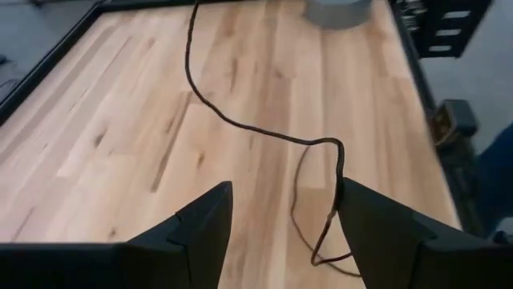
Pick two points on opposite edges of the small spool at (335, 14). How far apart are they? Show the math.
Real size ≈ 12.9 cm
Edge pixels: (304, 14), (369, 14)
Size in the image = 369 - 304 = 65 px
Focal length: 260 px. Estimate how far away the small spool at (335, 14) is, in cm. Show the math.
Depth = focal length · real size / size in the image = 260 · 12.9 / 65 = 51.6 cm
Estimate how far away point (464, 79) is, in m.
1.345
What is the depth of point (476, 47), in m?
1.473
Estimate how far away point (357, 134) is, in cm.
36.4
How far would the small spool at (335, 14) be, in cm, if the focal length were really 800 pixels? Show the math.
Depth = focal length · real size / size in the image = 800 · 12.9 / 65 = 158.8 cm
